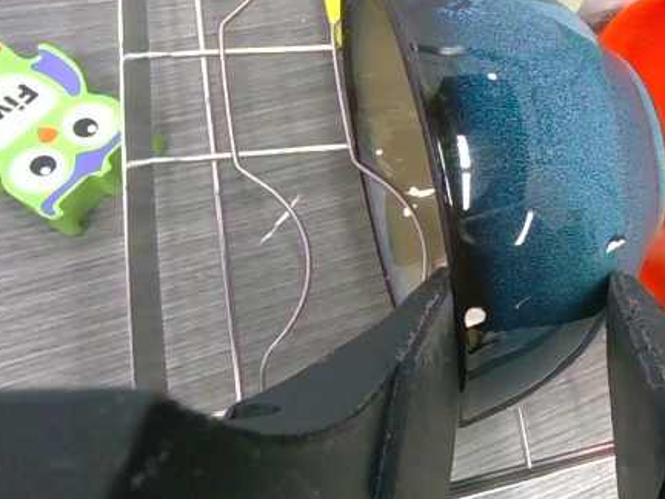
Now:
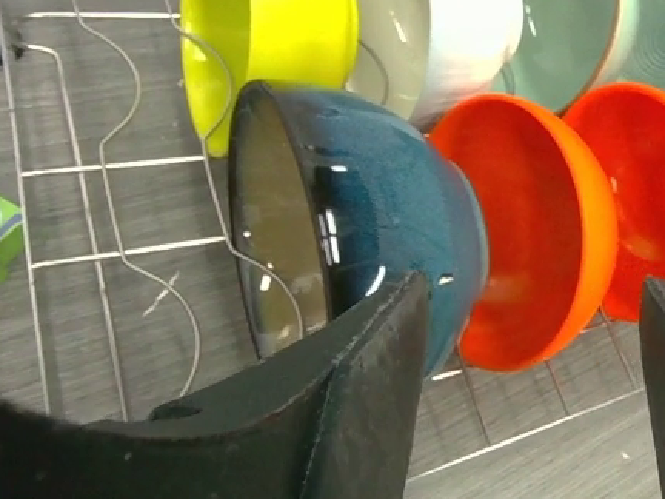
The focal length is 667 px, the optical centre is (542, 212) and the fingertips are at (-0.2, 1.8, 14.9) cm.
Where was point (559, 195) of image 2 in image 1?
out of view
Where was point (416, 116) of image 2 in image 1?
[585, 11]
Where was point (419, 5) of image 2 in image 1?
out of view
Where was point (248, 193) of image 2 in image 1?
[373, 100]
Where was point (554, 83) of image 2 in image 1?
out of view
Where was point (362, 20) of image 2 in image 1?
out of view
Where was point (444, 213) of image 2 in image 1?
[616, 144]
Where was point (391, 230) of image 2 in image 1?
[544, 164]
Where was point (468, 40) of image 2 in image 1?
out of view
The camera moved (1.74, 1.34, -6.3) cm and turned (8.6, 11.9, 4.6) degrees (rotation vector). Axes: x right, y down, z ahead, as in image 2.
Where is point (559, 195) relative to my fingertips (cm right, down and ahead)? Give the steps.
Match in image 1: out of view, so can't triangulate
Depth: about 26.5 cm
Right of the camera = (x - centre x) * depth / focal length = (559 - 542) * 26.5 / 667 = 0.7 cm
Down from the camera = (y - centre y) * depth / focal length = (195 - 212) * 26.5 / 667 = -0.7 cm
From the fingertips = (right, down, depth) - fingertips = (0.7, -0.7, 26.5) - (-0.2, 1.8, 14.9) = (0.9, -2.5, 11.6) cm
Between the fingers? no
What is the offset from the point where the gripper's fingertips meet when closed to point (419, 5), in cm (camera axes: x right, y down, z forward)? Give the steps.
Match in image 1: out of view, so can't triangulate
Depth: about 28.1 cm
Right of the camera = (x - centre x) * depth / focal length = (419 - 542) * 28.1 / 667 = -5.2 cm
Down from the camera = (y - centre y) * depth / focal length = (5 - 212) * 28.1 / 667 = -8.7 cm
From the fingertips = (right, down, depth) - fingertips = (-5.2, -8.7, 28.1) - (-0.2, 1.8, 14.9) = (-5.0, -10.5, 13.2) cm
Between the fingers? no
